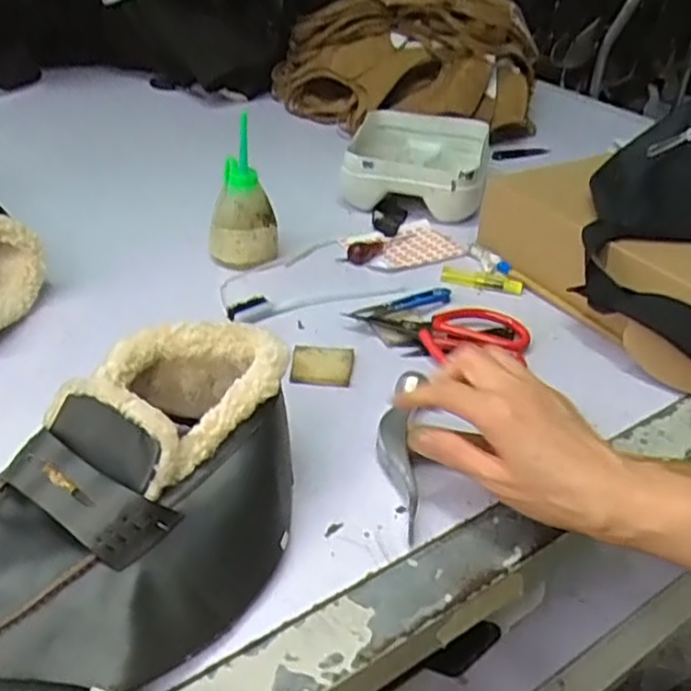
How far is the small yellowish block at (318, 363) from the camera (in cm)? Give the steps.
Opposite edges: (291, 365), (353, 369)
Physical span ~ 5.0 cm
Apparent span = sqrt((353 - 291)**2 + (369 - 365)**2) = 62 px
Focal length ~ 700 px
Distance from the camera = focal length * physical span / apparent span = 700 * 5.0 / 62 = 56.5 cm
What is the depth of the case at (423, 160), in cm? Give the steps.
Opposite edges: (340, 166), (487, 165)
Physical span ~ 17.5 cm
Apparent span = sqrt((487 - 340)**2 + (166 - 165)**2) = 147 px
Distance from the camera = focal length * physical span / apparent span = 700 * 17.5 / 147 = 83.3 cm
